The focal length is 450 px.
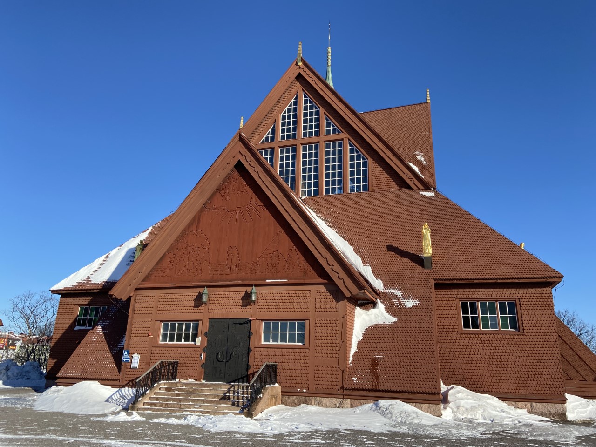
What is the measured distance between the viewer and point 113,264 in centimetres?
2152

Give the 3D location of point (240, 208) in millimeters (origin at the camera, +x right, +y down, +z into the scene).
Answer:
(-2047, -518, 16047)

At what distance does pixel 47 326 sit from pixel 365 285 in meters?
48.9

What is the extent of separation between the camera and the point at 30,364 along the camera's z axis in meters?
25.8

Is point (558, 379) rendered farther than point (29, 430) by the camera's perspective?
Yes

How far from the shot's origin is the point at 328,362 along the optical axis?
530 inches

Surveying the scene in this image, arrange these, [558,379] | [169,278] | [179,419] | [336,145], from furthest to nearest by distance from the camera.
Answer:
[336,145]
[169,278]
[558,379]
[179,419]

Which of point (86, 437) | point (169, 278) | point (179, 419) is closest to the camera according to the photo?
point (86, 437)

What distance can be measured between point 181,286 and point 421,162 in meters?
12.3

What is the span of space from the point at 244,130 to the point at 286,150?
7.82 feet

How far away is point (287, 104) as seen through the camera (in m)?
22.8

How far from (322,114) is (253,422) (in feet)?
50.3

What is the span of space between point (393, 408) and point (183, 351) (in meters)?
7.04

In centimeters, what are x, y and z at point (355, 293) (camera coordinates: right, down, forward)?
(172, 209, 1356)

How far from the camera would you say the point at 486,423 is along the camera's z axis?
11.5 metres

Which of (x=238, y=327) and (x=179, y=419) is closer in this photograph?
(x=179, y=419)

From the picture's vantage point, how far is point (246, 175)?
16531 millimetres

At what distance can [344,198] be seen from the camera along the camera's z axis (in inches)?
784

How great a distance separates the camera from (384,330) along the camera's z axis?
14.2 m

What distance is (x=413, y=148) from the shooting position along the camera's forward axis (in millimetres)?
22328

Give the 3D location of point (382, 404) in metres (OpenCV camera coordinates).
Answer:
(2.26, 4.88, 12.23)

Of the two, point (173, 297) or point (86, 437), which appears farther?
point (173, 297)

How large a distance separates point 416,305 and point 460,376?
2.64 metres
